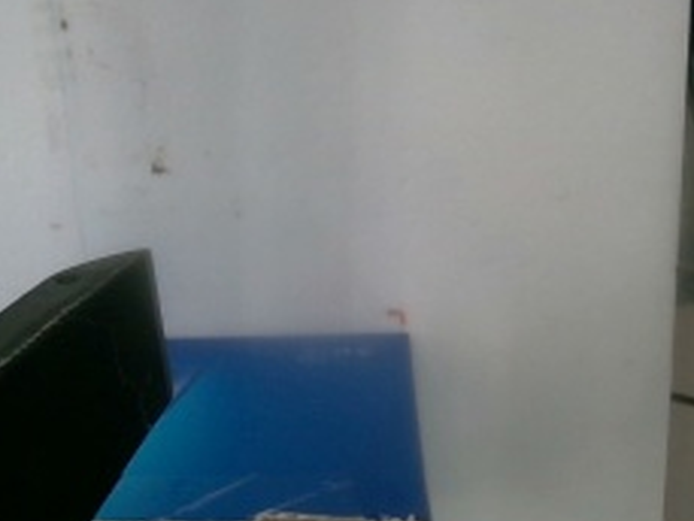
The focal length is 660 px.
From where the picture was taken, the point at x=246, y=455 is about 21 cm away.
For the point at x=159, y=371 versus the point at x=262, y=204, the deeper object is the point at x=262, y=204.
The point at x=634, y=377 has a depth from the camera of 33 cm.
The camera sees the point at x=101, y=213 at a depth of 33 cm.
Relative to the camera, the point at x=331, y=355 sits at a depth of 31 cm.
